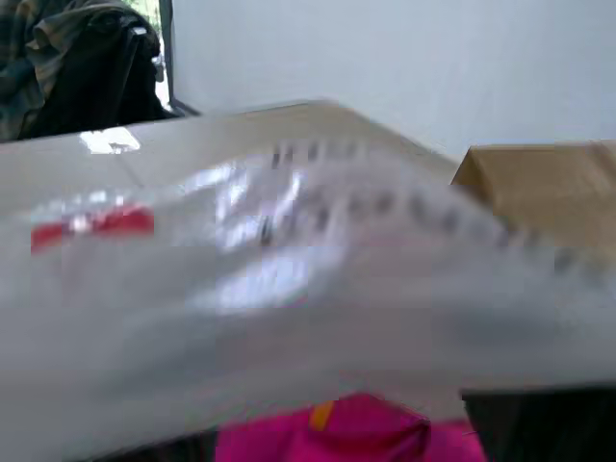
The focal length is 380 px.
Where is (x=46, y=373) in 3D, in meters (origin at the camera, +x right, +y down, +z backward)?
(-0.049, 0.027, -0.071)

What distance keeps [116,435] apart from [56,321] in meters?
0.03

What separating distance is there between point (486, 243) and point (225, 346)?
0.07m

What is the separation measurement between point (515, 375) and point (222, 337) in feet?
0.20

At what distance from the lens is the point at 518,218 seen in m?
0.20

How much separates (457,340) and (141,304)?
0.07m

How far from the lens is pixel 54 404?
67 millimetres

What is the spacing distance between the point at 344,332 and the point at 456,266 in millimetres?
34

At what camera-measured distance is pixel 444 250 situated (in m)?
0.10

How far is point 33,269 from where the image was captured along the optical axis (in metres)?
0.10

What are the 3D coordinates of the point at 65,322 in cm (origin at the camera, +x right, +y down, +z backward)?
(-5.2, 2.0, -8.2)

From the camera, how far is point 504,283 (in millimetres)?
89

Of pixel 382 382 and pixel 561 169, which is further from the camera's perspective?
pixel 561 169

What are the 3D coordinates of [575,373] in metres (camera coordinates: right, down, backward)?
(0.067, 0.035, -0.093)

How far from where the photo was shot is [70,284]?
9.6 centimetres

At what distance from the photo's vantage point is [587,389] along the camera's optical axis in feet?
0.30

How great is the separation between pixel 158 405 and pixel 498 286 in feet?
0.25

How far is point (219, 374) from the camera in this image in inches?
2.95

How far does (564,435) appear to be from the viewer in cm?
6.0

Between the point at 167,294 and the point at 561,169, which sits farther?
the point at 561,169
